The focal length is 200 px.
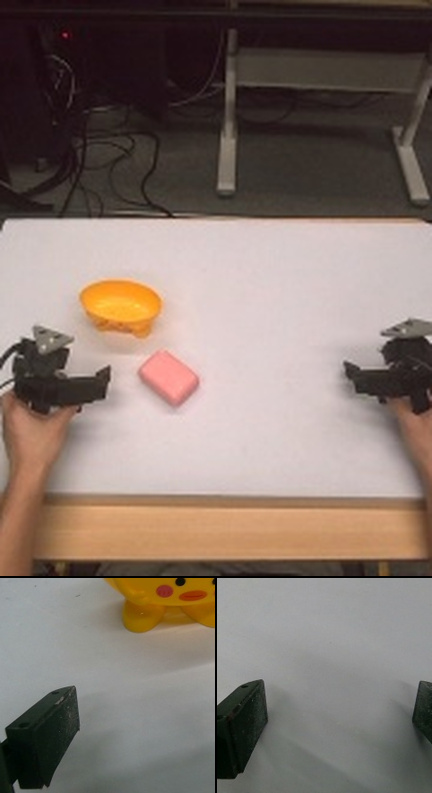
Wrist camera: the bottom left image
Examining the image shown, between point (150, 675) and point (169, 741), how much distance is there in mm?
47

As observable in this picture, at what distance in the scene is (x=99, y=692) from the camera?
0.131 metres

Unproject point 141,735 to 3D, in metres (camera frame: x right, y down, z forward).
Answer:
(0.020, 0.029, 0.113)

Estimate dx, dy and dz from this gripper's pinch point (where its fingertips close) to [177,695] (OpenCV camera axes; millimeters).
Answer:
(17, -1, 12)

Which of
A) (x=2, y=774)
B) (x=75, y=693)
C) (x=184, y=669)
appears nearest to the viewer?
(x=2, y=774)

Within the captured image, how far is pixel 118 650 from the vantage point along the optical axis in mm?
146

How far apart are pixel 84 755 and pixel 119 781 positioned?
2.5 centimetres

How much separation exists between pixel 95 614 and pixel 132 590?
0.058 m

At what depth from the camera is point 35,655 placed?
6.05 inches

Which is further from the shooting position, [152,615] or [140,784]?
[152,615]

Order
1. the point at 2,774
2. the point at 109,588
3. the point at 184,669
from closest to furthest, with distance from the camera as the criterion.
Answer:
the point at 2,774 → the point at 184,669 → the point at 109,588

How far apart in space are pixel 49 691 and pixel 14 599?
0.107m

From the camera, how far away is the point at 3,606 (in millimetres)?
186

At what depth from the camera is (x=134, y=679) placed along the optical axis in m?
0.132

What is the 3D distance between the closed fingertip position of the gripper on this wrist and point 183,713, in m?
0.021

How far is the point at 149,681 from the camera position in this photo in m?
0.130

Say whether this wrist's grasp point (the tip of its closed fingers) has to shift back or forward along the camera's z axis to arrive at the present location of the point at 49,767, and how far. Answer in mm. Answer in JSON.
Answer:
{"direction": "back", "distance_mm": 38}

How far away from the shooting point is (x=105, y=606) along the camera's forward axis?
0.171 meters

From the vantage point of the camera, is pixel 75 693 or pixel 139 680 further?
pixel 139 680

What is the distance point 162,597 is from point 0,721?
0.411 feet

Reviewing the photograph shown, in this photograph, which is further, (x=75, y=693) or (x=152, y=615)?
(x=152, y=615)

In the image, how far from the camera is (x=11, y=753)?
0.066m

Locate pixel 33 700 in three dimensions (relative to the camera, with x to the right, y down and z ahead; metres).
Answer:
(-0.047, 0.010, 0.135)

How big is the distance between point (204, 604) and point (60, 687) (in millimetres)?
123

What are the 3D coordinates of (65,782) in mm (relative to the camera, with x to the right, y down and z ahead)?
(-22, 52, 108)

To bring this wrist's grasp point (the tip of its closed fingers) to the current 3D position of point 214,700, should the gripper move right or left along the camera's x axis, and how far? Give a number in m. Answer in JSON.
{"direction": "right", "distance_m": 0.040}

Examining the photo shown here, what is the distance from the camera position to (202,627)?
147 millimetres
